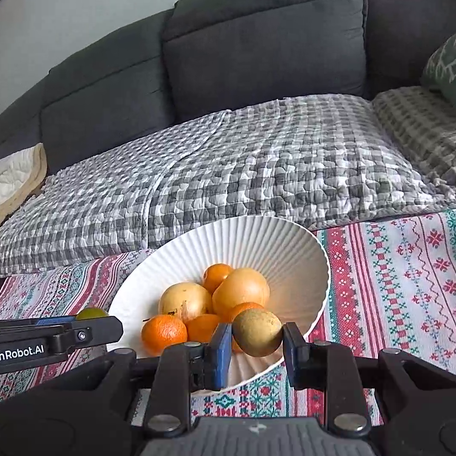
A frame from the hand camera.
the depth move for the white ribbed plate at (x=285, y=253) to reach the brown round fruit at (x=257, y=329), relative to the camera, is closer
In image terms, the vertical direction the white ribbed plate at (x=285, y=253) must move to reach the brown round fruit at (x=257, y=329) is down.
